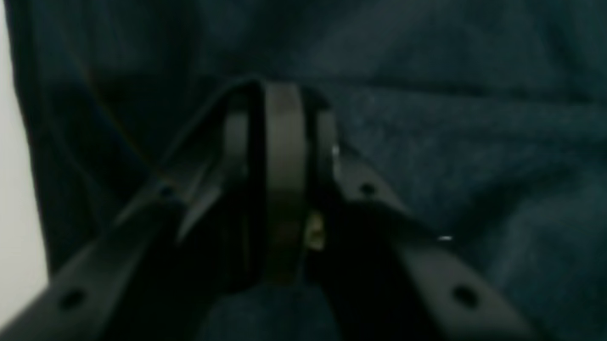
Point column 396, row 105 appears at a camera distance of 15 centimeters.
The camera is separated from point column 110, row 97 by 13 centimeters.
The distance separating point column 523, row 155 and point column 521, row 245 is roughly 3 centimeters.
